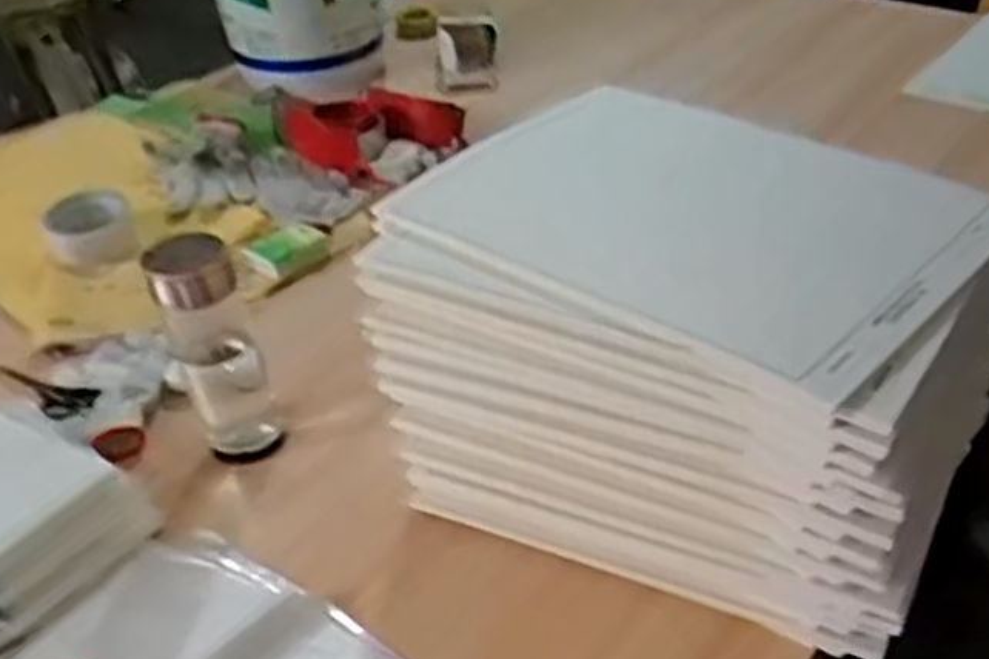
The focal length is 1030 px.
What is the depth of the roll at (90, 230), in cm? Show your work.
Edges: (42, 230), (137, 230)
Physical span ≈ 10.3 cm
Span in the image = 137 − 42 = 95 px
Distance from the camera = focal length × physical span ÷ span in the image = 1030 × 10.3 ÷ 95 = 111.7 cm
